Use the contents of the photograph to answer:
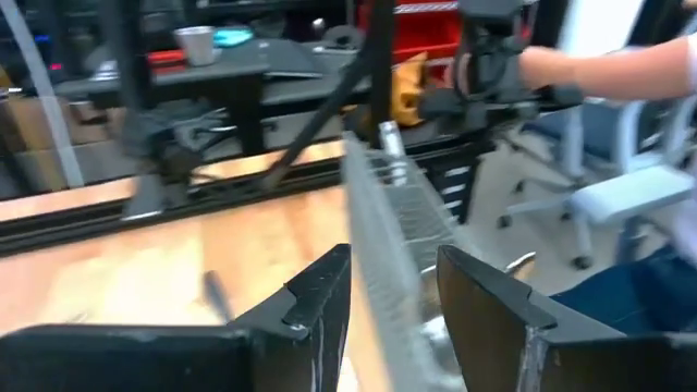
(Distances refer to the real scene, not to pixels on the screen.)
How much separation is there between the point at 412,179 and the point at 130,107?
0.40 metres

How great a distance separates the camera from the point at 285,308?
0.07 meters

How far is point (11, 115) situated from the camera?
209.4cm

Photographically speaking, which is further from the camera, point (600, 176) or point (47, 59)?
point (600, 176)

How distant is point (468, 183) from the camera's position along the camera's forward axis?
0.76 metres

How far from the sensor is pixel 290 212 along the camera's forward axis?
1.960 ft

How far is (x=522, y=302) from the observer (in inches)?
2.63

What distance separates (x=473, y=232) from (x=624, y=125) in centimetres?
76.1

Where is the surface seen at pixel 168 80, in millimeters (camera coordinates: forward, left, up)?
(777, 408, 265)

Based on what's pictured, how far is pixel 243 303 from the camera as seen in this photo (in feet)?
1.46

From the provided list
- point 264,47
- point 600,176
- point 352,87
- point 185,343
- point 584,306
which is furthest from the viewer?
point 600,176

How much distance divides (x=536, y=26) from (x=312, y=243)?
102.63 inches

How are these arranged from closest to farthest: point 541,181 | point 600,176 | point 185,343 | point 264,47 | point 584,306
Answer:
point 185,343 < point 584,306 < point 264,47 < point 600,176 < point 541,181

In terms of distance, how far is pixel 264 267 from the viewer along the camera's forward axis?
49.5cm

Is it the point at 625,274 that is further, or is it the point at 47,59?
the point at 47,59

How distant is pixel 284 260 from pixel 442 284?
432mm

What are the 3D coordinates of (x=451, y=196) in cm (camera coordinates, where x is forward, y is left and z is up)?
(76.1, -21.5, 0.6)

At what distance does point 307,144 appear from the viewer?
59.3 centimetres

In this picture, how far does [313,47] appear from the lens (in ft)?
4.13

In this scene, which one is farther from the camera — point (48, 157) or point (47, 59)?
point (48, 157)

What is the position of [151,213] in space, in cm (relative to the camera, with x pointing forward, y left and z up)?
(56.6, 32.3, -2.4)

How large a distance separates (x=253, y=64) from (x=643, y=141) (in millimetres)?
1430

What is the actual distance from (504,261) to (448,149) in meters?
1.06
